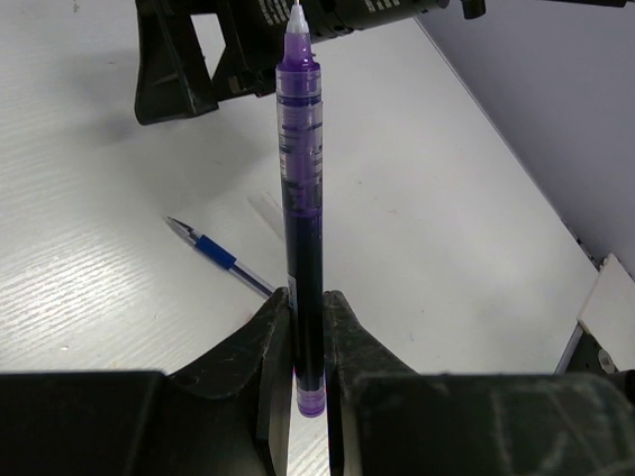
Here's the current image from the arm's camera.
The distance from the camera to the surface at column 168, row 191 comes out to 31.3cm.
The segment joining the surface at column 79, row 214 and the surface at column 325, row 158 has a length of 21.5cm.
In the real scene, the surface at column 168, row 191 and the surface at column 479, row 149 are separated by 41.8cm, point to point.
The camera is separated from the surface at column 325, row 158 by 41.2cm.
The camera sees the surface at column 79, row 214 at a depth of 27.4cm.
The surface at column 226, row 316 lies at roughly 29.6cm from the camera.
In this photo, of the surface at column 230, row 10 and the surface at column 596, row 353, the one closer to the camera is the surface at column 230, row 10.
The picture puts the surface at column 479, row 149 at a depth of 57.2cm.
